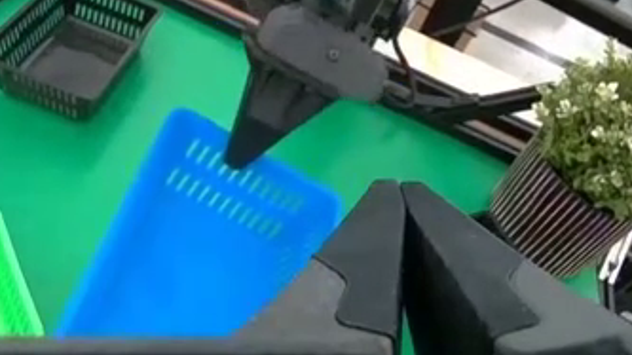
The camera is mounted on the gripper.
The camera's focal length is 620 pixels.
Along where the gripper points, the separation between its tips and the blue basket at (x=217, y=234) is 21 cm.
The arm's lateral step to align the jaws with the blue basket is 8 cm left.
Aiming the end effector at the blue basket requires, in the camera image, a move down.
